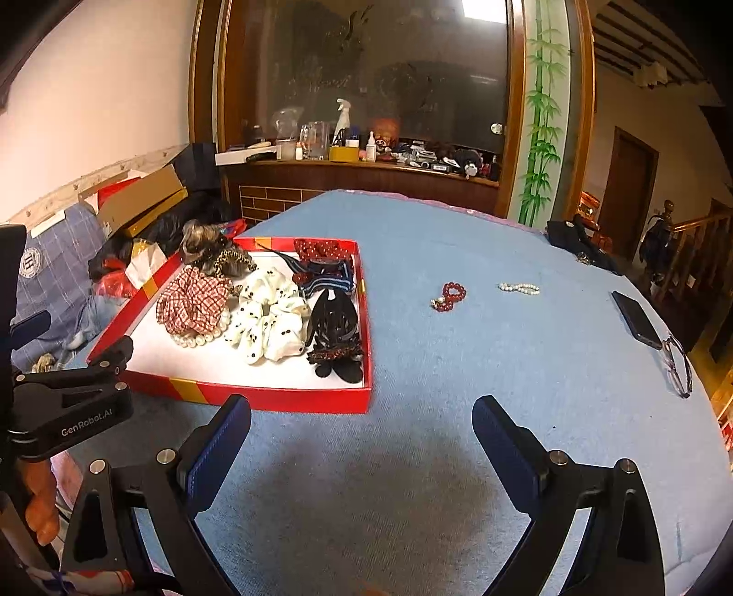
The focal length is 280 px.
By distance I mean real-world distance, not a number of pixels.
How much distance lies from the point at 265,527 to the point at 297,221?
542 millimetres

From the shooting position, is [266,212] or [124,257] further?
[266,212]

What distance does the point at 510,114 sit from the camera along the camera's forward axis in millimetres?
625

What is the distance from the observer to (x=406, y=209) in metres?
0.655

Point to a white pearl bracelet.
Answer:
(519,288)

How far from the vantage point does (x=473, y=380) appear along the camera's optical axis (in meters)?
0.232

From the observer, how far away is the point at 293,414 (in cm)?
19.8

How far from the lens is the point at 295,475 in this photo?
15.9cm

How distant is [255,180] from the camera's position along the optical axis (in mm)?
1069

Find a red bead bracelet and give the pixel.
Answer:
[449, 296]

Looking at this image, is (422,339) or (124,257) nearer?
(422,339)

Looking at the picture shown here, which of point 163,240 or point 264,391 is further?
point 163,240

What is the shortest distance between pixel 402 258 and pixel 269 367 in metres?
0.275

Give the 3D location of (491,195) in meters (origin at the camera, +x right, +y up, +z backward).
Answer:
(0.431, 0.402, -0.802)

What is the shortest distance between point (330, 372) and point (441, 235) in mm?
403

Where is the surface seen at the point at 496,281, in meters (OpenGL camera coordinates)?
(0.204, 0.054, -0.389)

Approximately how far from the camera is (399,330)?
28.5 centimetres

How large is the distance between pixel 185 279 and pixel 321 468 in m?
0.234

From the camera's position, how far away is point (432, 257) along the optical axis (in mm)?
437
